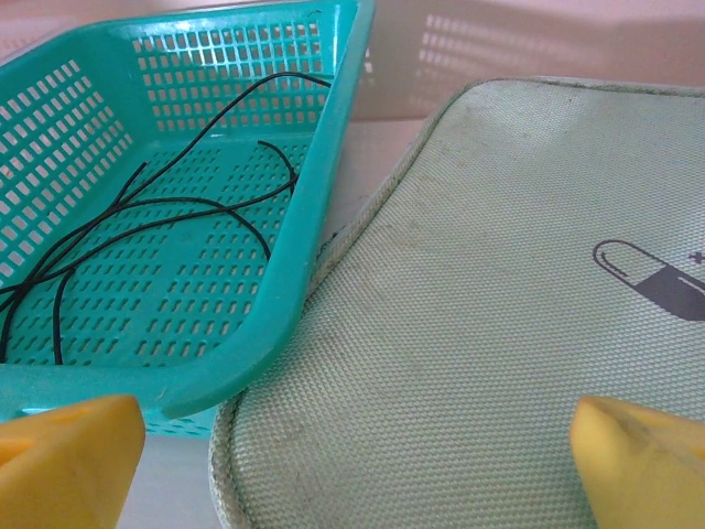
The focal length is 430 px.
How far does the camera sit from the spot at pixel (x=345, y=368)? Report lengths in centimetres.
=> 12.0 centimetres.
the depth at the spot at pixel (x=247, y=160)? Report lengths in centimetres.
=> Looks like 37.4 centimetres.
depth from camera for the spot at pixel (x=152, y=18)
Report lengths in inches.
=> Around 14.1 inches.
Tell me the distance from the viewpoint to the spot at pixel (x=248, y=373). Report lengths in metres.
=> I'd say 0.103 metres.
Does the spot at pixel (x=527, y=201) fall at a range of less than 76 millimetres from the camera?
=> no
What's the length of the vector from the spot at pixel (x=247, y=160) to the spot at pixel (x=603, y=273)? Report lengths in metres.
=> approx 0.305 metres
